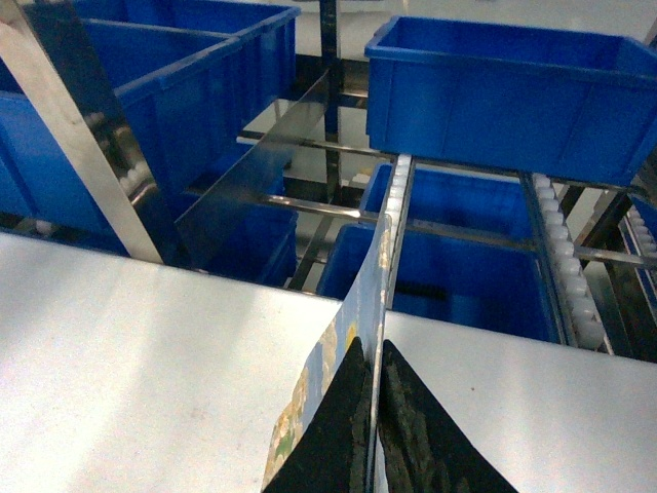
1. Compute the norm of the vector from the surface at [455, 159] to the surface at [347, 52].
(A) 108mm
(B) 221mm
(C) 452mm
(C) 452mm
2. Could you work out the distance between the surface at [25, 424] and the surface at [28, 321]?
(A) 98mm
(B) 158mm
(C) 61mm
(A) 98mm
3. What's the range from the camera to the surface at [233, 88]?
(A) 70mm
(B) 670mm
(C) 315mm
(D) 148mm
(B) 670mm
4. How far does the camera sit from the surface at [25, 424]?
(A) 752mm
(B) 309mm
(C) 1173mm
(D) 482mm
(B) 309mm
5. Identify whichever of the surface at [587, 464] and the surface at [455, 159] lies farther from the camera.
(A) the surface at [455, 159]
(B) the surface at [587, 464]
(A) the surface at [455, 159]
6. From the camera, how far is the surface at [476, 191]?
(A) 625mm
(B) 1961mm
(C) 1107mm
(C) 1107mm
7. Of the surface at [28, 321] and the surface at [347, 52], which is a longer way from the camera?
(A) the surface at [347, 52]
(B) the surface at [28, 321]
(A) the surface at [347, 52]
